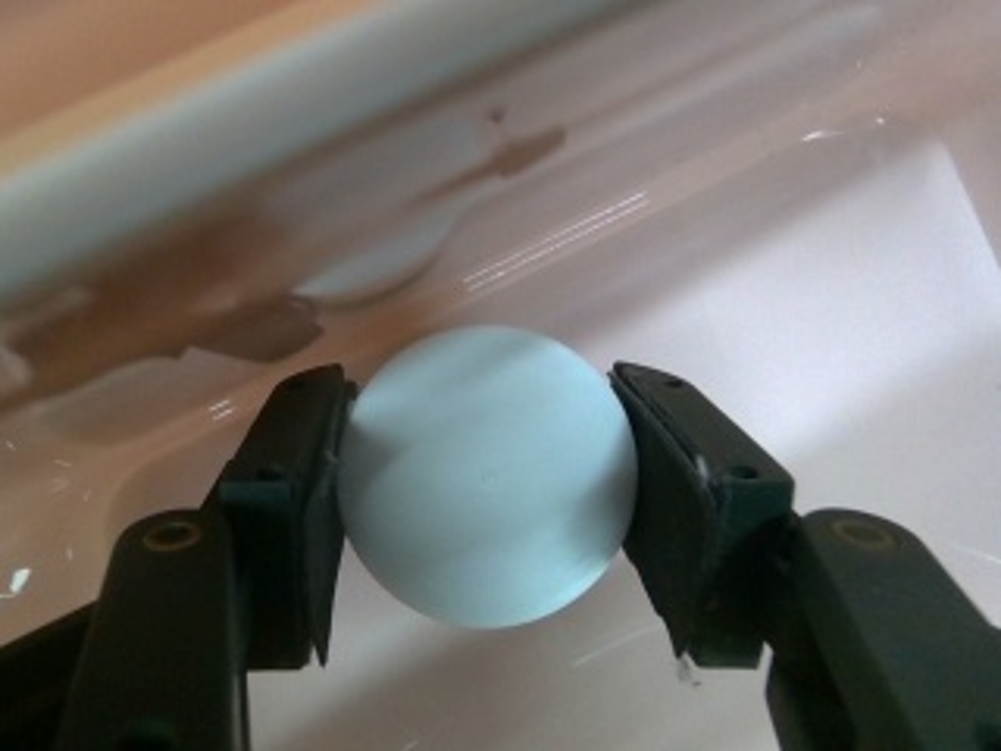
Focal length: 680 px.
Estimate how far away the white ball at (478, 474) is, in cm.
9.2
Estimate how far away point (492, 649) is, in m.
0.15
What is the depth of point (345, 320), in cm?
14.0
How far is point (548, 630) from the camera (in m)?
0.15
